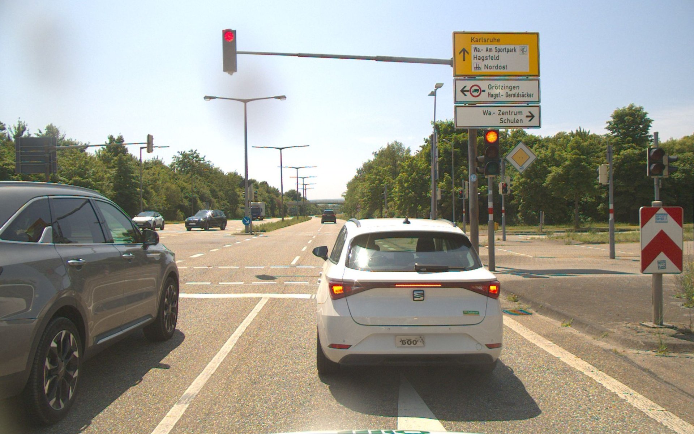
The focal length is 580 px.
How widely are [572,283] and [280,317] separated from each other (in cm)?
600

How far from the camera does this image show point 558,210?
185 ft

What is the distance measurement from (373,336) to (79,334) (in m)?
2.29

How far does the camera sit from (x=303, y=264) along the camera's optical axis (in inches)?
673

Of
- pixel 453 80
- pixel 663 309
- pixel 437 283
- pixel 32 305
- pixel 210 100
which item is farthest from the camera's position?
pixel 210 100

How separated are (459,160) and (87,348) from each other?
5861cm

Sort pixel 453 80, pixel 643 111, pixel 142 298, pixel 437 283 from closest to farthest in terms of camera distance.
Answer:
pixel 437 283, pixel 142 298, pixel 453 80, pixel 643 111

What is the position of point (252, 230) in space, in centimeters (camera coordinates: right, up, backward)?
(-738, -119, -4282)

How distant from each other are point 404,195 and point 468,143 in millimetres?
8851

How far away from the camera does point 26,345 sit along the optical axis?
3.64m

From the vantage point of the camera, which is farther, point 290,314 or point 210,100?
point 210,100

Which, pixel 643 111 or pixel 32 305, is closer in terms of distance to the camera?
pixel 32 305

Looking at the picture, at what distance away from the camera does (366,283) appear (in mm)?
4777

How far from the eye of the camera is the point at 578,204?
2304 inches

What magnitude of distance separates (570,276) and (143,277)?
10.1m

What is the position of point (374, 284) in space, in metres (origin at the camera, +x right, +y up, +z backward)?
(0.18, -0.56, -4.83)

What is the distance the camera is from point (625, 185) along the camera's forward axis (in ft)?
179

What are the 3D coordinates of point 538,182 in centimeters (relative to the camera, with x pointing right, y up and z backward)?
(1753, 275, -5509)

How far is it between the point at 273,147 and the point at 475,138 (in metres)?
23.7

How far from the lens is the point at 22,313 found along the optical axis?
372 centimetres

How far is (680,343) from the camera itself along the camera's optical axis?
6.41 m

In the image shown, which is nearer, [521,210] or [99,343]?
[99,343]

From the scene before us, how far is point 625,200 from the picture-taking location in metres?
55.1
